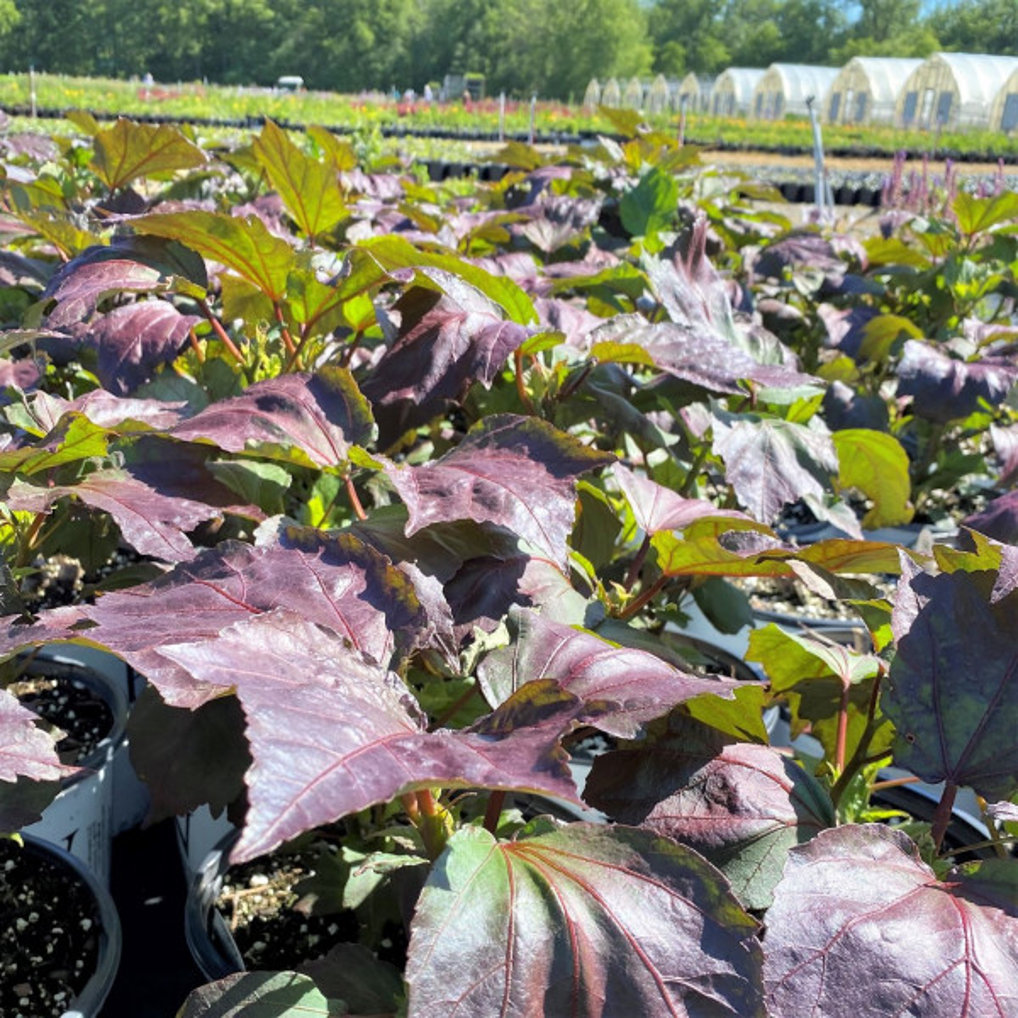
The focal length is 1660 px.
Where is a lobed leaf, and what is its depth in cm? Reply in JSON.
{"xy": [352, 732], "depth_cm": 61.8}
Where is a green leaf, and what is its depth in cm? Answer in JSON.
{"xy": [457, 267], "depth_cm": 93.7}
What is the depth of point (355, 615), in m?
0.705
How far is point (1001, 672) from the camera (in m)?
0.723
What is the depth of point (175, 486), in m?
0.864
